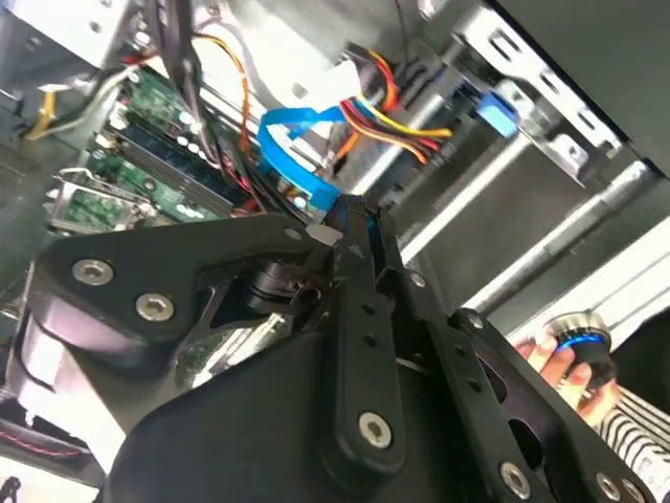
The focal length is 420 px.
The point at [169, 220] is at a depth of 36.6 cm.
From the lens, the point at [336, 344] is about 7.8 cm away.
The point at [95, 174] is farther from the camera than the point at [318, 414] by 26.6 cm.
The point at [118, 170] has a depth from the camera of 34.0 cm.
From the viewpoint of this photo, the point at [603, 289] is 42.2 cm away.
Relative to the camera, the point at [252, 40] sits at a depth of 30.0 cm.
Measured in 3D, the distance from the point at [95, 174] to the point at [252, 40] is 16.5 cm.
